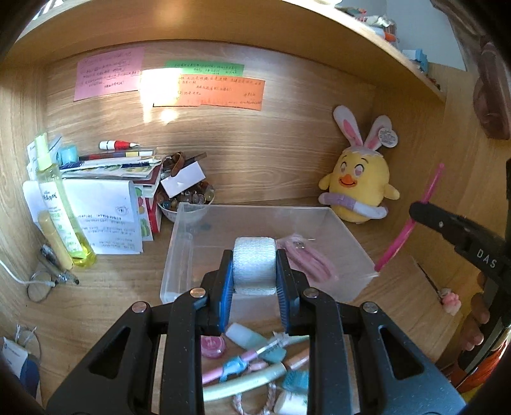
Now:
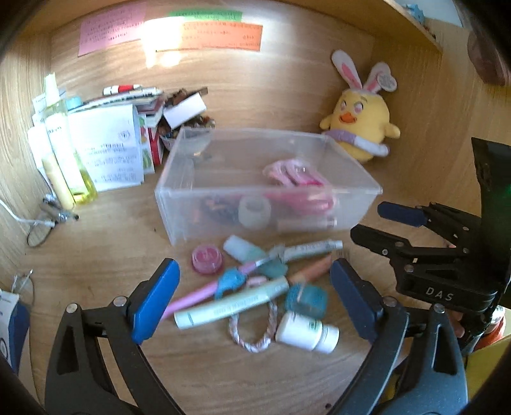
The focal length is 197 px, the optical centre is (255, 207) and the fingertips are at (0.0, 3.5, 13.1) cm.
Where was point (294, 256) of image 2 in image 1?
[293, 340]
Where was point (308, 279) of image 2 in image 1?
[303, 361]
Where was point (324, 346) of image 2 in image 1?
out of view
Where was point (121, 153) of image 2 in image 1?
[119, 224]
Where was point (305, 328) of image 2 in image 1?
[300, 404]
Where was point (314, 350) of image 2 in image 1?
out of view
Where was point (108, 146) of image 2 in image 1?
[105, 216]
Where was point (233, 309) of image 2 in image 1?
[237, 390]
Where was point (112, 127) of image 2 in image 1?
[109, 200]
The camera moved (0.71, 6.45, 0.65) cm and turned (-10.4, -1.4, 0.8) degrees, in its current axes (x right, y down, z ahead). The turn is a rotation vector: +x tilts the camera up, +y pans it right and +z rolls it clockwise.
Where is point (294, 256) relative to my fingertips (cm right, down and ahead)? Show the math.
Match in image 1: (293, 340)
Lens distortion: too large to triangulate
Depth ≈ 20.4 cm
Right of the camera ≈ 4.2 cm
Down from the camera ≈ 5.3 cm
Offset = (right, down, depth) − fingertips = (4.2, 5.3, 20.4) − (0.0, 3.5, 13.1) = (4.2, 1.8, 7.3) cm
Between the fingers? no
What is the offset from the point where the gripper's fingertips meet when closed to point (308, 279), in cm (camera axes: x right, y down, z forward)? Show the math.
Match in image 1: (303, 361)
Lens distortion: too large to triangulate
Depth ≈ 18.3 cm
Right of the camera ≈ 5.3 cm
Down from the camera ≈ 7.3 cm
Offset = (right, down, depth) − fingertips = (5.3, 7.3, 18.3) − (0.0, 3.5, 13.1) = (5.3, 3.8, 5.2) cm
Between the fingers? no
